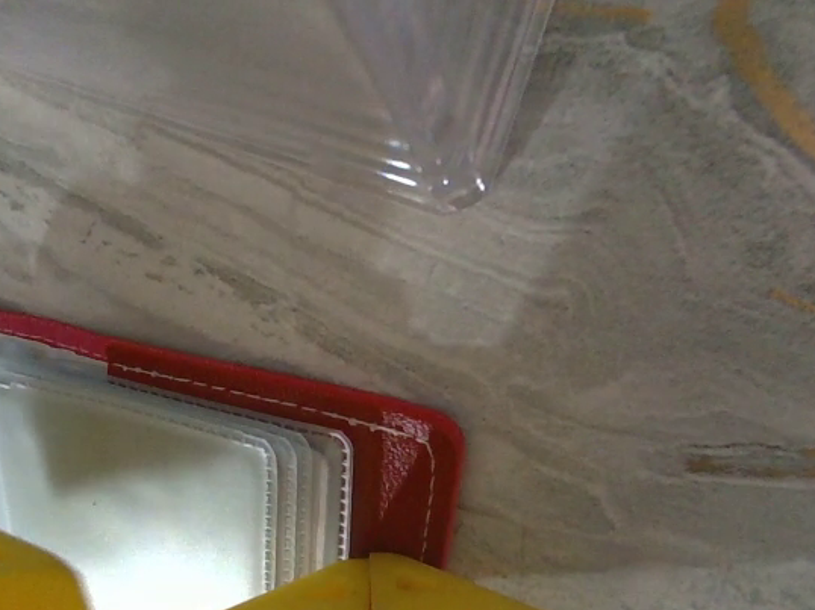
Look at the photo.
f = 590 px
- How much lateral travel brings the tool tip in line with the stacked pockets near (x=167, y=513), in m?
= left by 0.034
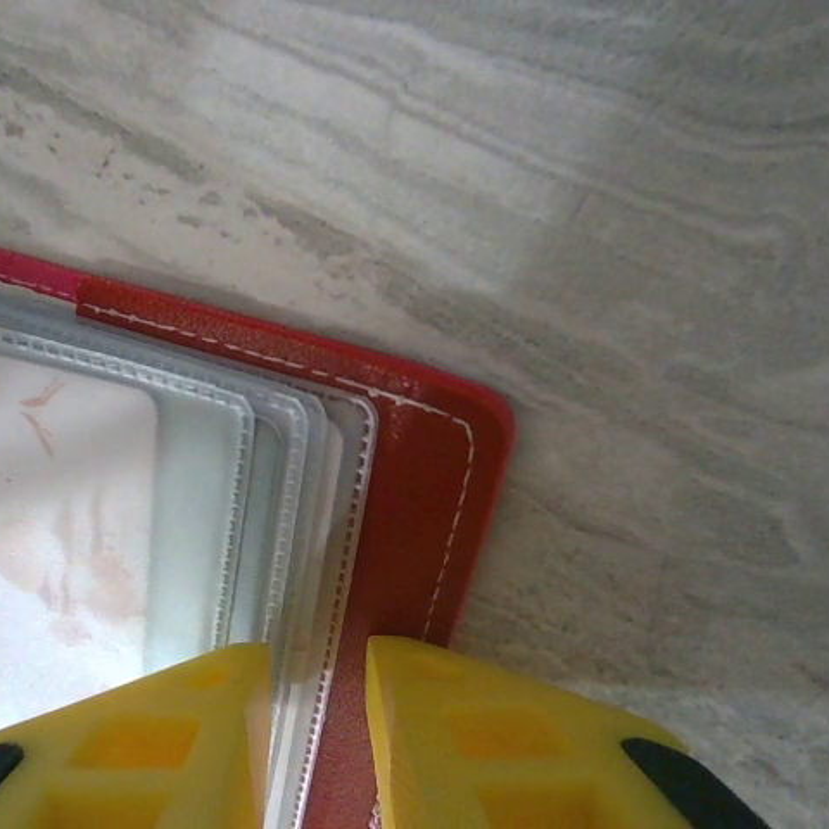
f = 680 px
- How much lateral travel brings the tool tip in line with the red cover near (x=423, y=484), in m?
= right by 0.012
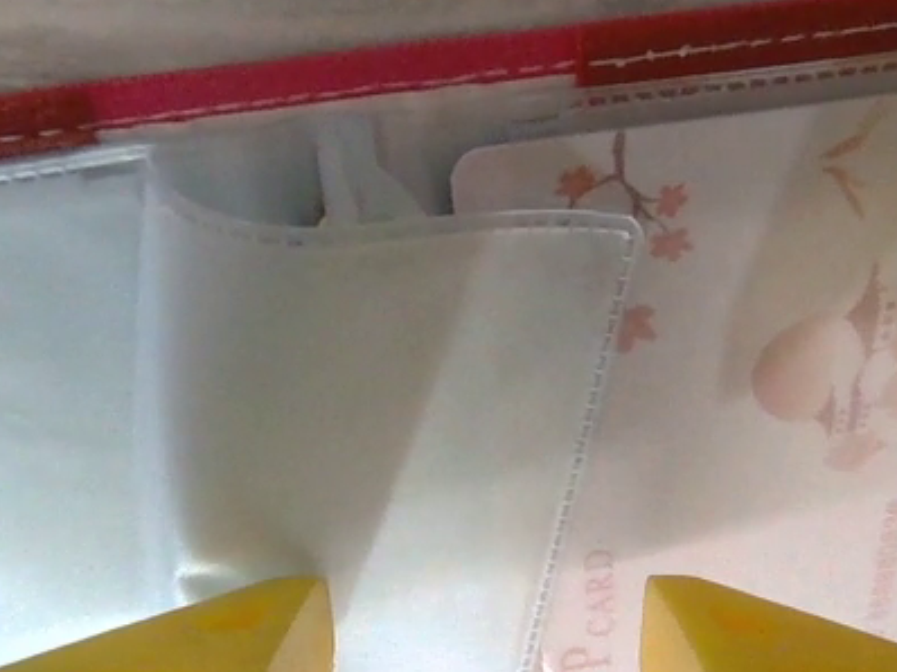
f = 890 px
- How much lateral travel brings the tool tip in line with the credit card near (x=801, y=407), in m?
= right by 0.035
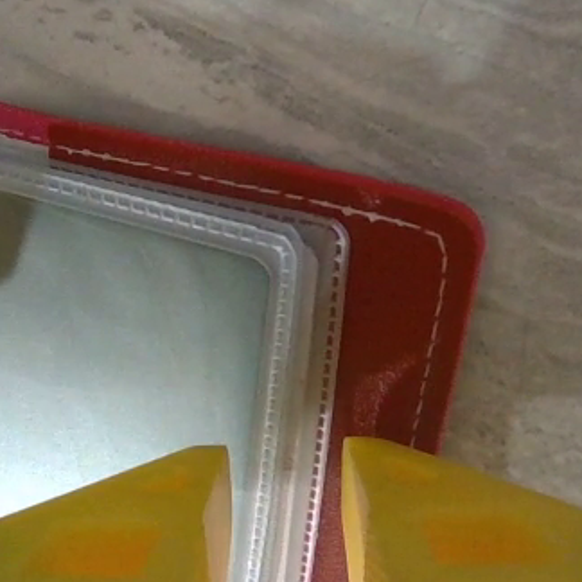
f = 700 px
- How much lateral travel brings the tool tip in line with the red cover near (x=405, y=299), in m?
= right by 0.014
